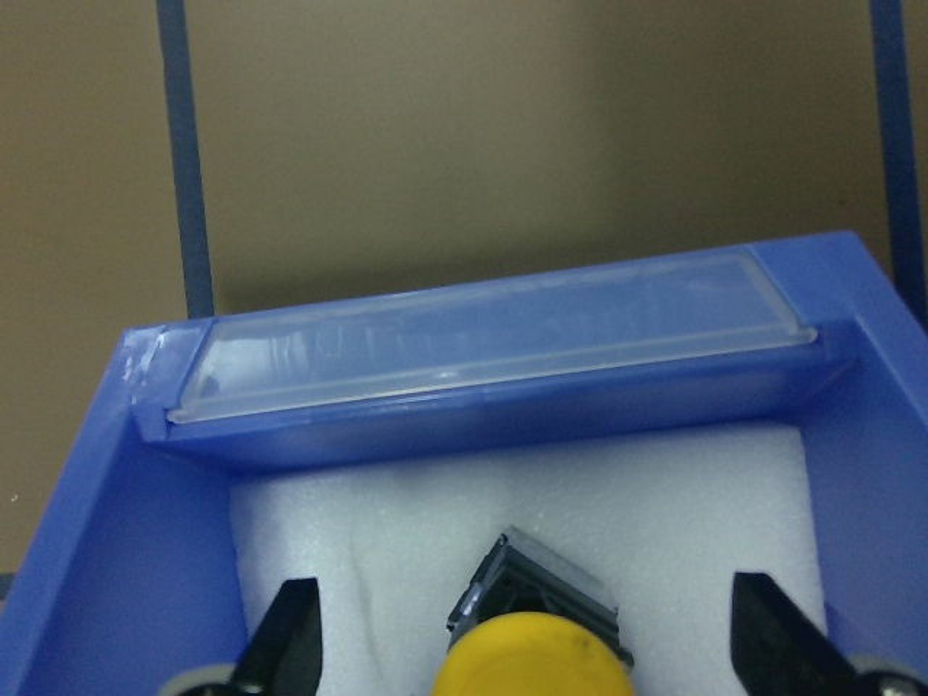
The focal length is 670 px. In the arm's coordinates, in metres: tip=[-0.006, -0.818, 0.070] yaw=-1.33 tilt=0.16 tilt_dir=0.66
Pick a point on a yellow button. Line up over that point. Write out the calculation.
Yellow button: pixel (529, 653)
Going straight down, the gripper lands at: (520, 591)
Gap right in the picture ≈ 0.002 m
Gap up in the picture ≈ 0.003 m
Picture right, in the arm's axes = (cos(yaw), sin(yaw)) = (cos(-1.33), sin(-1.33)) = (0.238, -0.971)
Picture up, in the arm's axes = (-sin(yaw), cos(yaw)) = (0.971, 0.238)
Move = gap right · picture right + gap up · picture up = 0.002 · (0.238, -0.971) + 0.003 · (0.971, 0.238) = (0.003, -0.001) m
New position = tip + move = (-0.006, -0.818) + (0.003, -0.001) = (-0.003, -0.819) m
Length of the move = √(0.003² + (-0.001)²) = 0.003 m
Lined up already (within 0.02 m)? 0.003 < 0.02, so yes
